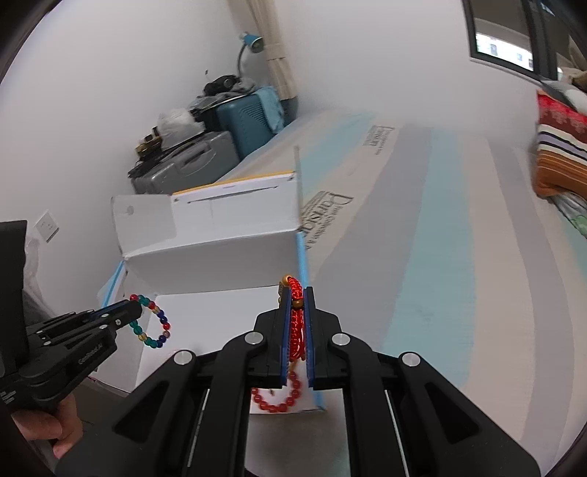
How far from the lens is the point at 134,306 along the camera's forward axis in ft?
0.545

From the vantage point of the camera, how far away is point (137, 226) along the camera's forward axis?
378 mm

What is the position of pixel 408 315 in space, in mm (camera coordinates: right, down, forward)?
(170, 119, 309)

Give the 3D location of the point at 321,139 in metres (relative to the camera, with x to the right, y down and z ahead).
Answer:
(0.096, -0.419, 0.890)

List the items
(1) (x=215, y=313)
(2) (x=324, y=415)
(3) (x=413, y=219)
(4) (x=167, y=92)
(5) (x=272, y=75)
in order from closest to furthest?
(2) (x=324, y=415), (1) (x=215, y=313), (3) (x=413, y=219), (4) (x=167, y=92), (5) (x=272, y=75)

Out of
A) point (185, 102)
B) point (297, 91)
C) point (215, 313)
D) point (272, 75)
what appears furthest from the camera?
point (297, 91)

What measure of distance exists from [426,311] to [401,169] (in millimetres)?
509

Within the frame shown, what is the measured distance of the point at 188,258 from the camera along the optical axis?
335 mm

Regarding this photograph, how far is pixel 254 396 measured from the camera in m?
0.249

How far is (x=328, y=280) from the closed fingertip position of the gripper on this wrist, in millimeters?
266

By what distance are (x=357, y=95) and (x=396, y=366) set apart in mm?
1235

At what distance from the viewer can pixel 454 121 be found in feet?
2.592

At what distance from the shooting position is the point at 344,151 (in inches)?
31.48

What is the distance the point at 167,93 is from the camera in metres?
0.761

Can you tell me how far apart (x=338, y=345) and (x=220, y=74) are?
1.370m

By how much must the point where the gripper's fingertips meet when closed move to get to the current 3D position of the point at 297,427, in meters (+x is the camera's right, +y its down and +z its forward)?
(-0.003, 0.206, 0.088)

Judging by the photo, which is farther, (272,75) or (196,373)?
(272,75)

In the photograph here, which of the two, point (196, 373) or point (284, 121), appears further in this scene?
point (284, 121)

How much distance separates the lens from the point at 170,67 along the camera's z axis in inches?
27.96

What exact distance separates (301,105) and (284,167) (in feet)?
2.165

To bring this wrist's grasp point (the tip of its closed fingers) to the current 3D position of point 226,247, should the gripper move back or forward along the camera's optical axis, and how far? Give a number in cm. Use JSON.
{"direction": "forward", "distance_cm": 19.7}

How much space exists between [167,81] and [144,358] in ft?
3.626

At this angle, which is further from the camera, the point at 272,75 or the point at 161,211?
the point at 272,75

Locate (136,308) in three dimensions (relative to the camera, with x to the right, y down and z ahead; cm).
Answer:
(-15.6, 6.6, 16.8)

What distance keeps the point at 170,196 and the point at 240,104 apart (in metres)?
0.609

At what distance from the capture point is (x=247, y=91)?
0.916 metres

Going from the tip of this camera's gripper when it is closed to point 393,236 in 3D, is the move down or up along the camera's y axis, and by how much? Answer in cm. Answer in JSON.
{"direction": "up", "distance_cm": 4.2}
